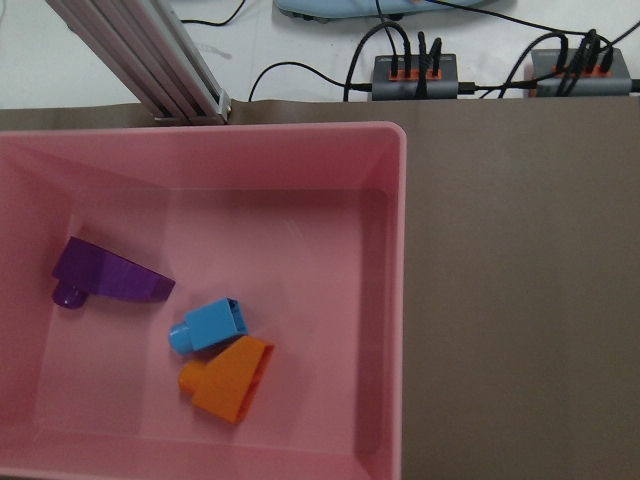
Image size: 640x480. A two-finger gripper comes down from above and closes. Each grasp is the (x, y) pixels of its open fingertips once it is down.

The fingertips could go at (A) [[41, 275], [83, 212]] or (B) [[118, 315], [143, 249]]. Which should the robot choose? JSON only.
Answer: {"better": "B", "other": "misses"}

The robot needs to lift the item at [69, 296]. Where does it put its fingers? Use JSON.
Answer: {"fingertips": [[103, 310], [135, 249]]}

